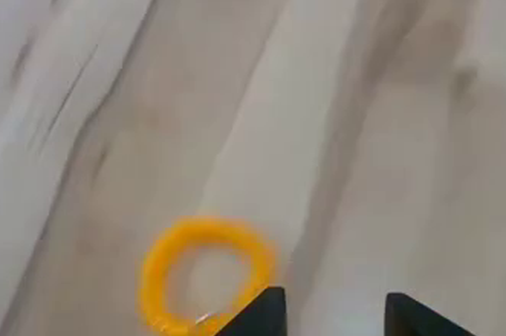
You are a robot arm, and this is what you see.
Measure the sideways offset of the orange-yellow spring keychain seen at 199,231 from the jaws.
a. 5 cm right
b. 5 cm left
b
How far away along the pointing direction is the orange-yellow spring keychain seen at 199,231 from the gripper fingertips?
a. 9 cm
b. 4 cm
c. 6 cm
d. 3 cm
a
